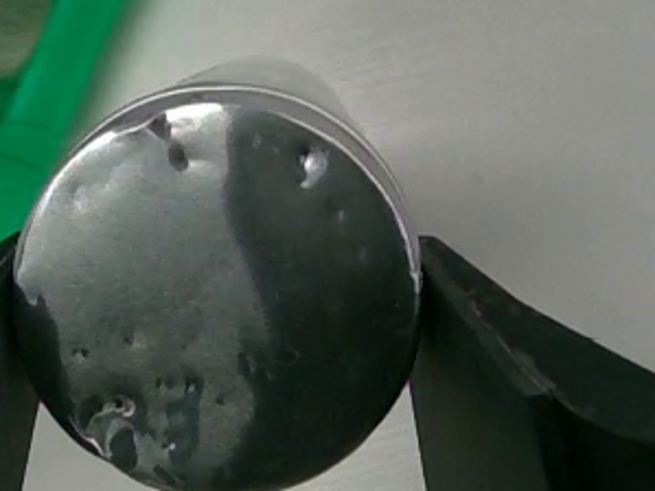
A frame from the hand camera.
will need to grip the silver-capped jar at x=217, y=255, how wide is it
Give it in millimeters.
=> Edge to edge, the silver-capped jar at x=217, y=255 spans 57 mm.
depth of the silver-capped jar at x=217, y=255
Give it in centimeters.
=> The distance between the lens and the silver-capped jar at x=217, y=255 is 11.8 cm.
